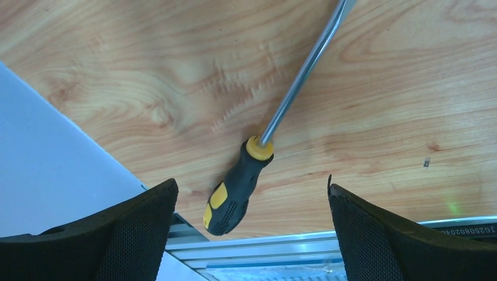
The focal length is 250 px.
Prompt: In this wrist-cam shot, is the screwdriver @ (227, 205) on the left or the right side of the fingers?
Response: left

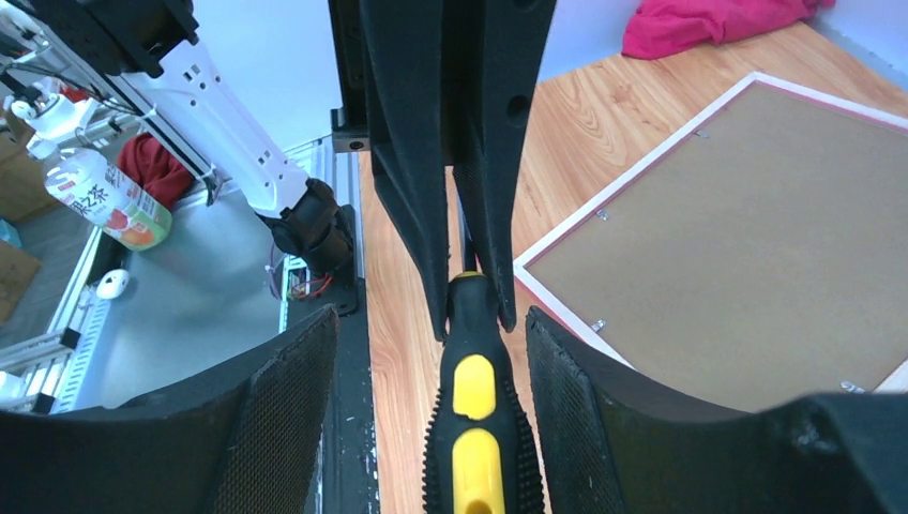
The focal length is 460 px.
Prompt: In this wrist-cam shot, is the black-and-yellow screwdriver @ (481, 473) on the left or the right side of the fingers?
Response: right

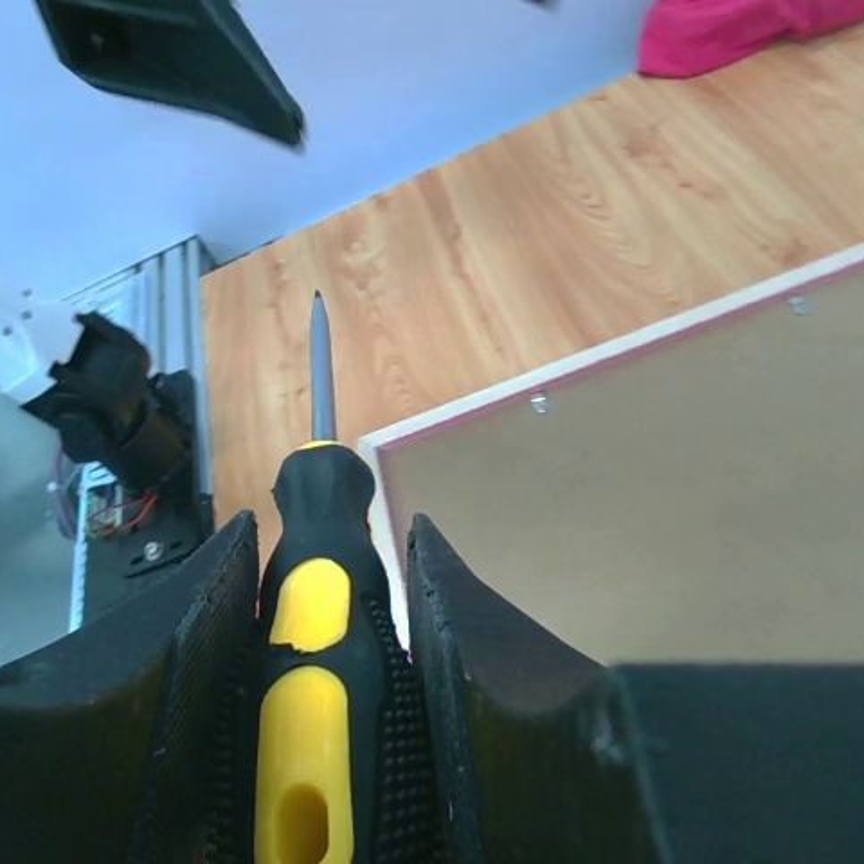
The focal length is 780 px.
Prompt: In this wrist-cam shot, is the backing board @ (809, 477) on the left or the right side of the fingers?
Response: right

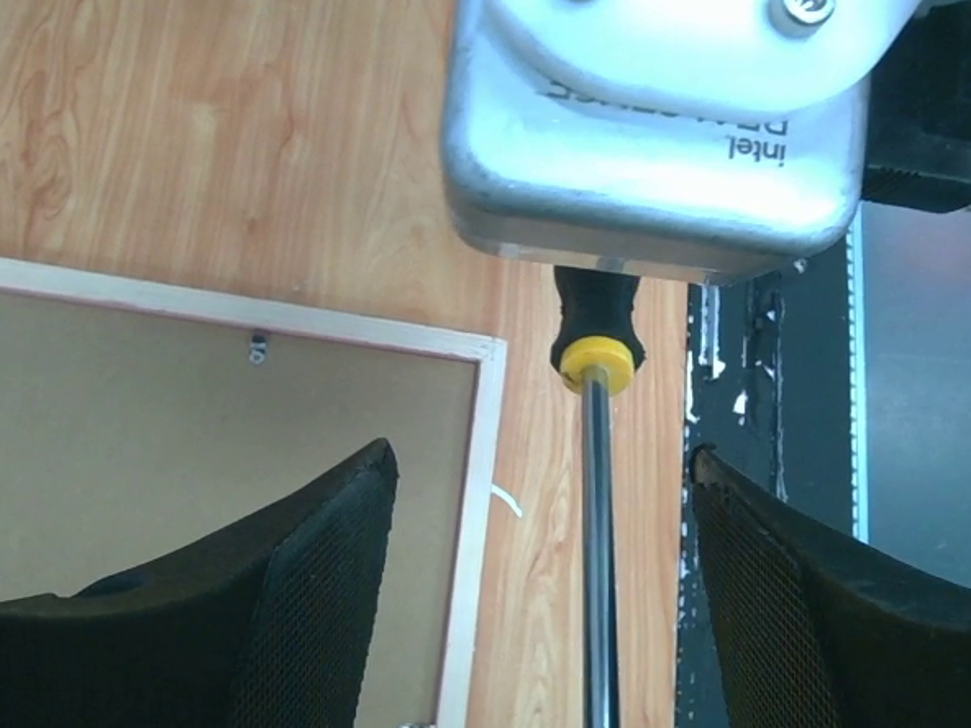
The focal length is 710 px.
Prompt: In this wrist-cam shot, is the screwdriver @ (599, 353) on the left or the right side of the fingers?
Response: right

